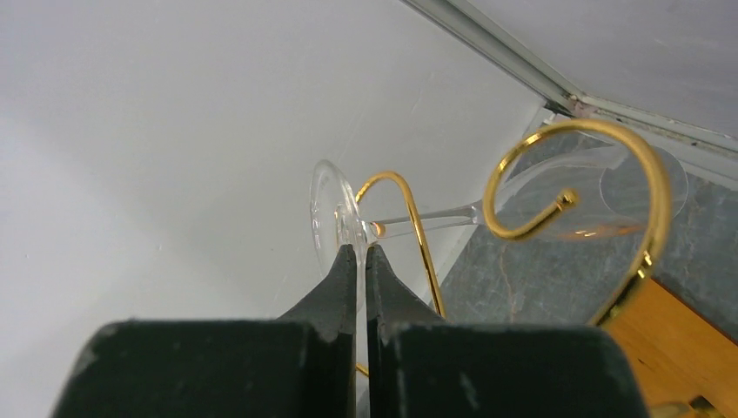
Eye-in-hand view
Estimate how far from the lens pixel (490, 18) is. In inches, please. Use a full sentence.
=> Looking through the camera, pixel (490, 18) is about 15.3 in away.
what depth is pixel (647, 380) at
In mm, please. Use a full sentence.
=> Relative to the camera, pixel (647, 380) sits at a depth of 334 mm.
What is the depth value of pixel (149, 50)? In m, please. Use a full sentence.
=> Pixel (149, 50) sits 0.328 m from the camera.
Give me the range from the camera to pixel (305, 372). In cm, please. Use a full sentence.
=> The camera is separated from pixel (305, 372) by 3.5 cm.
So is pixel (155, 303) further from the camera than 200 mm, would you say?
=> Yes
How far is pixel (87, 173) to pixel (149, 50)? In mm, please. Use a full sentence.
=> The estimated distance from pixel (149, 50) to pixel (87, 173) is 134 mm.
